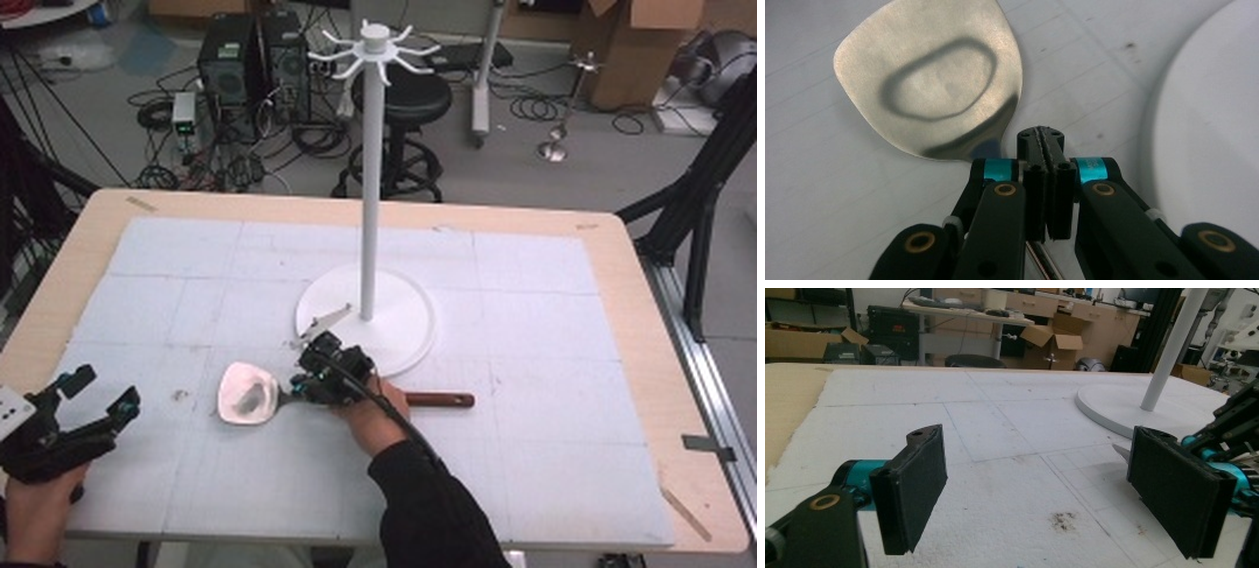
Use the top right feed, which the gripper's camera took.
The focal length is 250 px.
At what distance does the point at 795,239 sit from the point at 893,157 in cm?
5.7

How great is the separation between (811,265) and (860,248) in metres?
0.02

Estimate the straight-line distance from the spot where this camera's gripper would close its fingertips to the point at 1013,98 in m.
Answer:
0.03

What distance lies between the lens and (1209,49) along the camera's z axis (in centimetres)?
11.1

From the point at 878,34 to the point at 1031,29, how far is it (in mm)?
84

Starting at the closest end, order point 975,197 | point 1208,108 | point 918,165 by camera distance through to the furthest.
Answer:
point 975,197, point 1208,108, point 918,165

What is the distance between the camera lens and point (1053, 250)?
0.287 feet

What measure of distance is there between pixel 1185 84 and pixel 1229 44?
3.0 cm

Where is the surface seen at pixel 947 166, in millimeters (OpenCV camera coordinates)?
(-31, 13, 121)

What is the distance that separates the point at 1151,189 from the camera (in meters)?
0.10

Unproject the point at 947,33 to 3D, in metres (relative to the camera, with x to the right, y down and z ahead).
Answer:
(-0.034, -0.057, 0.135)

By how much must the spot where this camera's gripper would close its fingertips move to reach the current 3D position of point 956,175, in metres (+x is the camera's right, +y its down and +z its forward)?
(-0.035, 0.010, 0.006)

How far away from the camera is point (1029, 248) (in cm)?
8.7

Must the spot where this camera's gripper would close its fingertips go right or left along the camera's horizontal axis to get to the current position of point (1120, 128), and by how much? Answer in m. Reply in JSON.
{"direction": "right", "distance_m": 0.041}

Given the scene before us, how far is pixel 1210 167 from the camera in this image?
3.69 inches

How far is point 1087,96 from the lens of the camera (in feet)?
0.41

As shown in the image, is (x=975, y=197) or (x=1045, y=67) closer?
(x=975, y=197)

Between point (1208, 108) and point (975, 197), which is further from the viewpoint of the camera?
point (1208, 108)

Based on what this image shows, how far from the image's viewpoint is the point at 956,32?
0.14 metres

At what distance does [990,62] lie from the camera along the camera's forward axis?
0.12 m

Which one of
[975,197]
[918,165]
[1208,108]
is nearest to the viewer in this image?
[975,197]

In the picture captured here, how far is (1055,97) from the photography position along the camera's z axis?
0.13 m

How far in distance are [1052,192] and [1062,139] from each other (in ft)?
0.08

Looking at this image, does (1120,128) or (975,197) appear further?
(1120,128)

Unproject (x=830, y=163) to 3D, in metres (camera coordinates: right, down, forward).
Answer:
(-0.094, 0.013, 0.131)

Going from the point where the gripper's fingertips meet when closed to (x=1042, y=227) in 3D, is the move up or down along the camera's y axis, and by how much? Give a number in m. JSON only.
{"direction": "down", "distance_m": 0.021}
